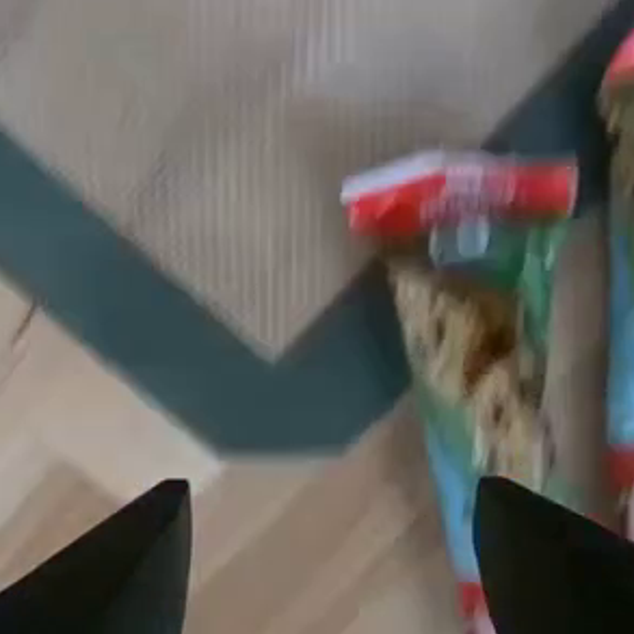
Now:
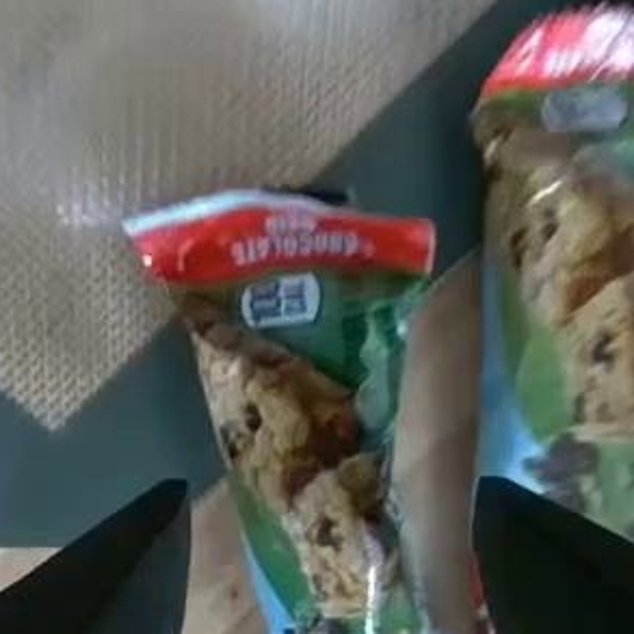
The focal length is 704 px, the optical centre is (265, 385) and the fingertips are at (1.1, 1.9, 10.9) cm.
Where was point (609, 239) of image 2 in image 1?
out of view
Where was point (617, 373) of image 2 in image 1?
out of view
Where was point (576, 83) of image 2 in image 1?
out of view
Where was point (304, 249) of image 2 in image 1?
[474, 202]
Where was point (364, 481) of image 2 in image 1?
[527, 378]
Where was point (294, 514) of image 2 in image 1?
[473, 402]
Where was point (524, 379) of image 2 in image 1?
out of view
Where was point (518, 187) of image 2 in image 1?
out of view
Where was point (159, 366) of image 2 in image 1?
[357, 303]
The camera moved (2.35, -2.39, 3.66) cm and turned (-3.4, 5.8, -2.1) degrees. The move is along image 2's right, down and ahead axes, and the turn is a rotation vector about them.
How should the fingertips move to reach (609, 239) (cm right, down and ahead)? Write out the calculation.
In image 1: out of view, so can't triangulate
Estimated depth ≈ 10.6 cm
Right of the camera = (x − centre x) × depth / focal length = (609 − 265) × 10.6 / 704 = 5.2 cm
Down from the camera = (y − centre y) × depth / focal length = (239 − 385) × 10.6 / 704 = -2.2 cm
Offset = (right, down, depth) − fingertips = (5.2, -2.2, 10.6) − (1.1, 1.9, 10.9) = (4.1, -4.1, -0.3) cm
Is that point where the fingertips would close? no
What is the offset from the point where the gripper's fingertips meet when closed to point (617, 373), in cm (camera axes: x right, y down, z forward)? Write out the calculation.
In image 1: out of view, so can't triangulate
Estimated depth ≈ 11.1 cm
Right of the camera = (x − centre x) × depth / focal length = (617 − 265) × 11.1 / 704 = 5.5 cm
Down from the camera = (y − centre y) × depth / focal length = (373 − 385) × 11.1 / 704 = -0.2 cm
Offset = (right, down, depth) − fingertips = (5.5, -0.2, 11.1) − (1.1, 1.9, 10.9) = (4.4, -2.1, 0.2) cm
Is that point where the fingertips would close? no
